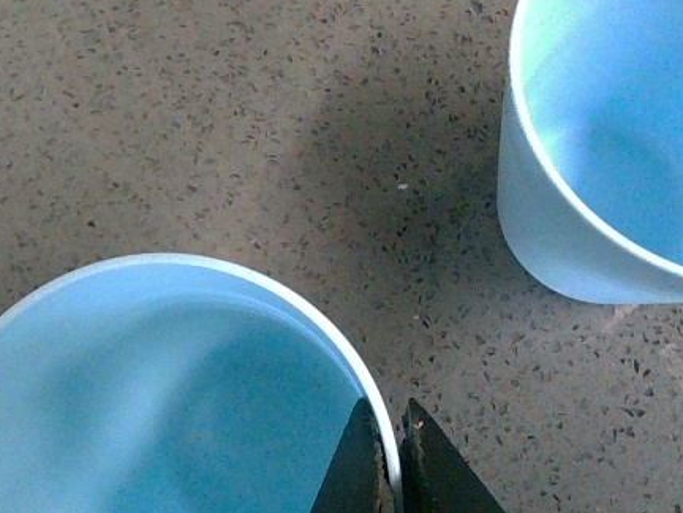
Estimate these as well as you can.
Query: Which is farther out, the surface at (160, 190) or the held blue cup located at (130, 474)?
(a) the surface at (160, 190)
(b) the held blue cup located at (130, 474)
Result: a
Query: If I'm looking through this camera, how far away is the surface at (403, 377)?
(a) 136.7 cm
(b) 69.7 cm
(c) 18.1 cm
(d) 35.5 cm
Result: c
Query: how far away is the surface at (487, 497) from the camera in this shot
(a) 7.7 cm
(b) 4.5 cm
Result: a
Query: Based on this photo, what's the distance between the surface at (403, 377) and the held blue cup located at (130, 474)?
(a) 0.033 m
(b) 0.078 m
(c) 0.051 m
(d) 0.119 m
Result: b
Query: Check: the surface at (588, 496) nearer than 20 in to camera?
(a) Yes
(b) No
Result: a
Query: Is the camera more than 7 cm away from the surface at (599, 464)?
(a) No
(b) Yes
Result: b
